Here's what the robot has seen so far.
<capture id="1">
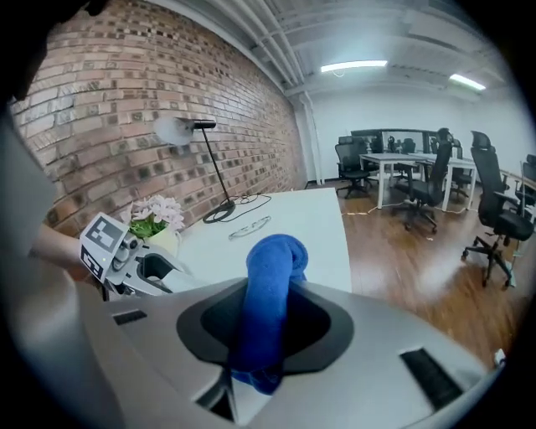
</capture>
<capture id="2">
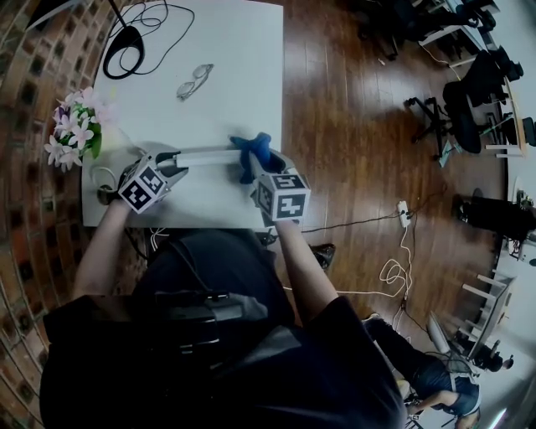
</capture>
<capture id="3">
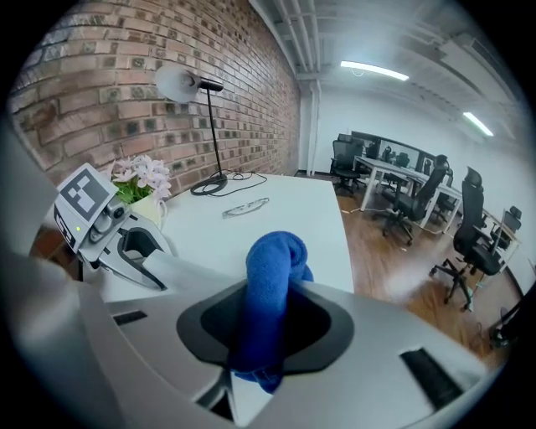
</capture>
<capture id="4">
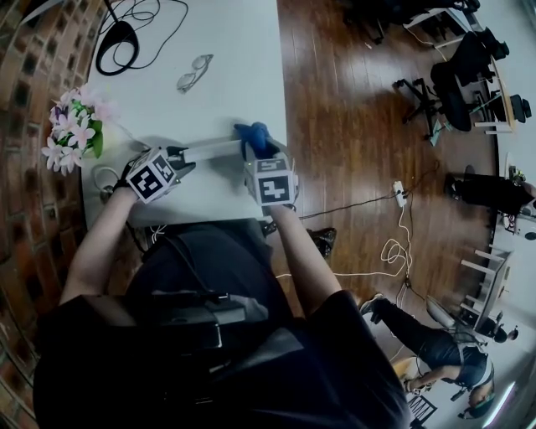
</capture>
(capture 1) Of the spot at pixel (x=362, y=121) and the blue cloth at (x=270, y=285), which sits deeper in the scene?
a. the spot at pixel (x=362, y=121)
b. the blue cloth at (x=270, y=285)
a. the spot at pixel (x=362, y=121)
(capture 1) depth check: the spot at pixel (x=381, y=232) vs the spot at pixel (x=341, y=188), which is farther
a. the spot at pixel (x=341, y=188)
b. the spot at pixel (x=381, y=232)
a. the spot at pixel (x=341, y=188)
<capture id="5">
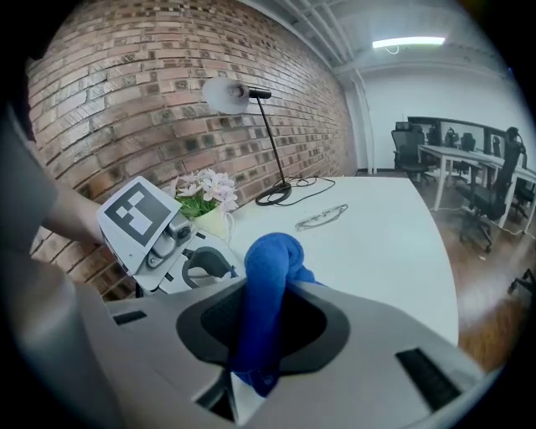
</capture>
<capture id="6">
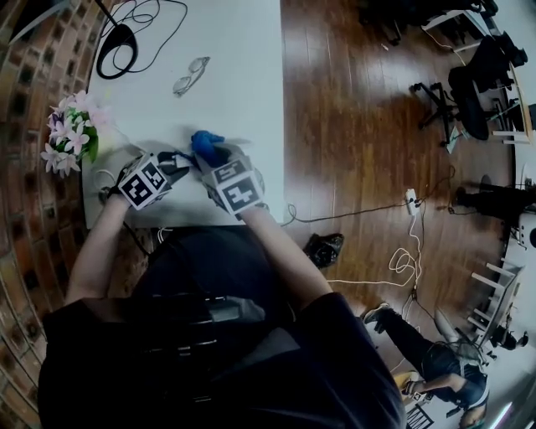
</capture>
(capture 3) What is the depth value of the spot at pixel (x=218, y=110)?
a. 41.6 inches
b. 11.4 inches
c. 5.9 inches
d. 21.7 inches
d. 21.7 inches
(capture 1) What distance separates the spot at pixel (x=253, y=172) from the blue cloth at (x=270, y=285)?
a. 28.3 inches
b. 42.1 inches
b. 42.1 inches
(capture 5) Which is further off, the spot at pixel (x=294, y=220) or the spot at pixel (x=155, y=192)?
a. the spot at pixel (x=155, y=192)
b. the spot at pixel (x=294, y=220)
b. the spot at pixel (x=294, y=220)
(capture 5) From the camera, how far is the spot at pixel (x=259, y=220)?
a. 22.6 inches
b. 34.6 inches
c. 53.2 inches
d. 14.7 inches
d. 14.7 inches
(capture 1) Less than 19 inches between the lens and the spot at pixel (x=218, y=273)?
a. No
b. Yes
b. Yes
